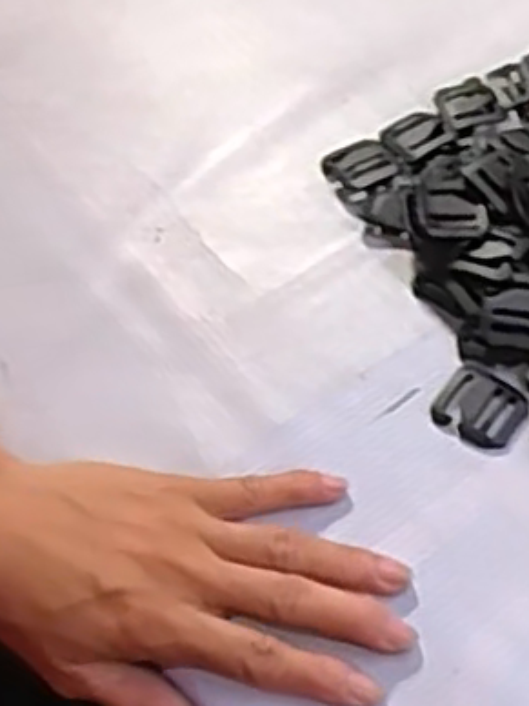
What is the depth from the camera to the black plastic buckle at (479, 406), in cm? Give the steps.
Edge pixels: (445, 385), (515, 433)
Physical span across the line of sight ≈ 3.5 cm
Span in the image = √((515 - 445)² + (433 - 385)²) = 85 px
Focal length ≈ 1090 px
Distance = focal length × physical span / span in the image = 1090 × 3.5 / 85 = 44.9 cm
